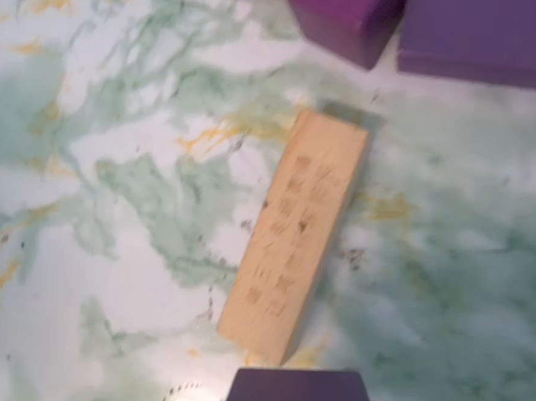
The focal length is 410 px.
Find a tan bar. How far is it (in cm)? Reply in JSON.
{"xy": [293, 238], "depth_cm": 13.2}
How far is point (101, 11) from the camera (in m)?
0.185
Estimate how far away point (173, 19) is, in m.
0.174
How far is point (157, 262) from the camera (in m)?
0.161
